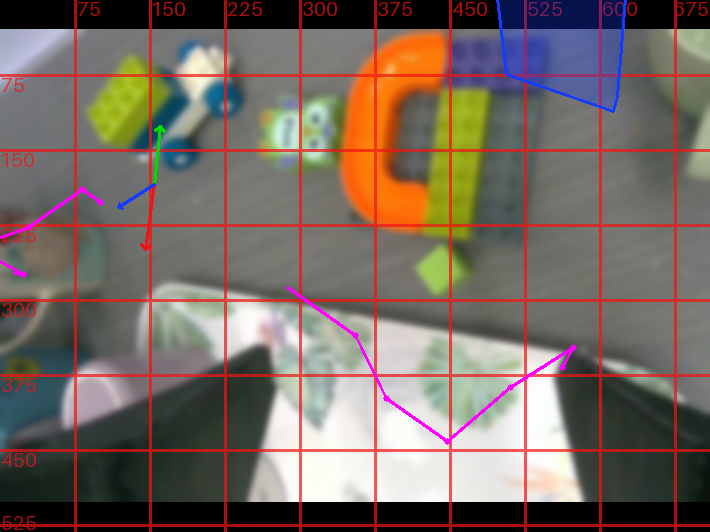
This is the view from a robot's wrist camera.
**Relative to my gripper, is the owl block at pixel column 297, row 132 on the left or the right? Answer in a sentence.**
To grasp the owl block at pixel column 297, row 132, the jaws have to slide left.

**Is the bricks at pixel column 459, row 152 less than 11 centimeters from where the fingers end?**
no

